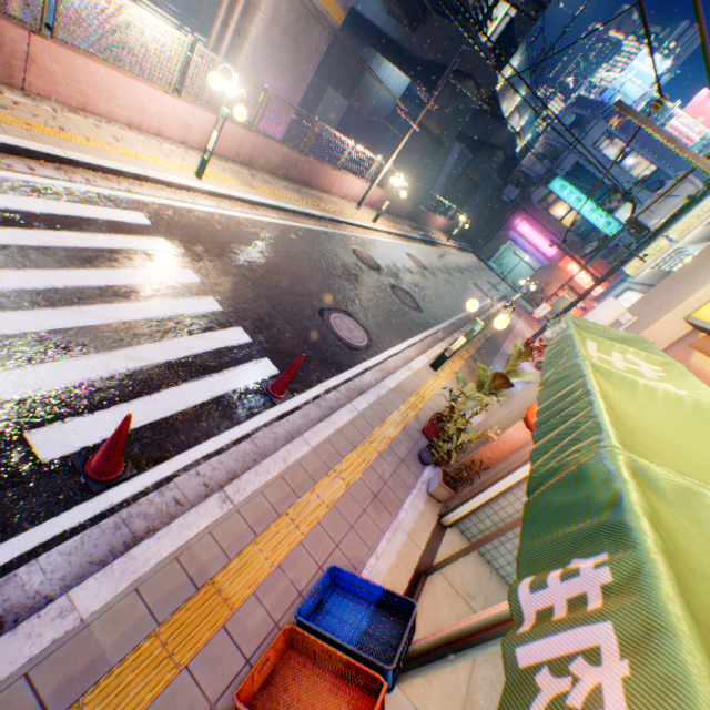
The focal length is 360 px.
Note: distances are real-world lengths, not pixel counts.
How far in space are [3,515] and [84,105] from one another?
27.4ft

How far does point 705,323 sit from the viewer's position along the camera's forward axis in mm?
3438

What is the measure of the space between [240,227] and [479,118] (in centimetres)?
3174

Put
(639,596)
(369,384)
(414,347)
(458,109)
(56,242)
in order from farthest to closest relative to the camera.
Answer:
1. (458,109)
2. (414,347)
3. (369,384)
4. (56,242)
5. (639,596)

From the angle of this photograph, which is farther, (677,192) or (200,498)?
(677,192)

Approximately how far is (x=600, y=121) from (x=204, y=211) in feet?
126

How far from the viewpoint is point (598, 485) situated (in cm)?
99

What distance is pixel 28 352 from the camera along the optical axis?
3.67 meters

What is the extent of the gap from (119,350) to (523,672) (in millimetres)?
4893

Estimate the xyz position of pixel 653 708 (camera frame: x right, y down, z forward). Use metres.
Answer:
(0.41, 0.48, 0.48)

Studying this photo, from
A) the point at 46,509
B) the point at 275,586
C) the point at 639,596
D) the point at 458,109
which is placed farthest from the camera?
the point at 458,109

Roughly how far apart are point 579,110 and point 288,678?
146ft

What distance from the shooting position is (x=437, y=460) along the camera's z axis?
6.16 meters

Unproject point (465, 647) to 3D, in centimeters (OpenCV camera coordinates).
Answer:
(86, 227, 275)

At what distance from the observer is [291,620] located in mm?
3219

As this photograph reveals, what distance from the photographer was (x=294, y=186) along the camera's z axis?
1323 cm

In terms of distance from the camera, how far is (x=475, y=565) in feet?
16.8

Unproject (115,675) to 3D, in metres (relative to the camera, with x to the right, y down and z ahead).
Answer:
(-1.59, 2.13, 2.36)

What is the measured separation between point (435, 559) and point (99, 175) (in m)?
8.58

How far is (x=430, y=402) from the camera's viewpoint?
308 inches

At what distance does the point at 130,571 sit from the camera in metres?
2.78

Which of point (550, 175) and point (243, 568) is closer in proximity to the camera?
point (243, 568)

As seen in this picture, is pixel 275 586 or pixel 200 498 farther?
pixel 200 498
